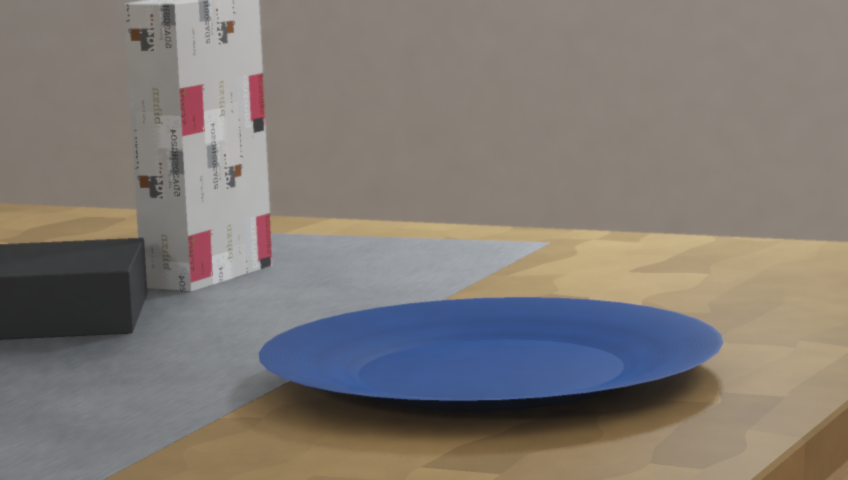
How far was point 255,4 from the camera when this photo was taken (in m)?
1.44

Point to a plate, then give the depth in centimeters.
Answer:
[490, 351], 117.9 centimeters

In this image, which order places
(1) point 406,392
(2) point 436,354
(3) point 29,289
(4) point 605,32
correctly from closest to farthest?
(1) point 406,392 < (2) point 436,354 < (3) point 29,289 < (4) point 605,32

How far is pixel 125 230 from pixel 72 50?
350.7 centimetres

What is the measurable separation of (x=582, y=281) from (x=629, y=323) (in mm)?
188

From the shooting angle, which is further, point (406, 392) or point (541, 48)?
point (541, 48)

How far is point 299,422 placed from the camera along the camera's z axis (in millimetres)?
1063

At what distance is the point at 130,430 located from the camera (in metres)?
1.06

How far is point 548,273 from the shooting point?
55.55 inches

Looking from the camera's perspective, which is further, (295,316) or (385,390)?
(295,316)

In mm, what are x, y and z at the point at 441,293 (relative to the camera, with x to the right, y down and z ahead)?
(11, 33, 1359)

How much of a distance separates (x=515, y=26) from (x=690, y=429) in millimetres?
3661

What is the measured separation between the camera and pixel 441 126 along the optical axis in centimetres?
474.9

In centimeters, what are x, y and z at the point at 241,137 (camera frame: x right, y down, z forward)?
(-11.8, -6.6, 143.1)

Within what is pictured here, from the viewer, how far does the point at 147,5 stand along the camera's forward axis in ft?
4.50

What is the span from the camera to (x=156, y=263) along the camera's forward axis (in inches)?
55.23

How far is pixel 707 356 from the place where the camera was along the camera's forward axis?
3.577 feet

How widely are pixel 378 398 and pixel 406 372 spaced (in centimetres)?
5.3
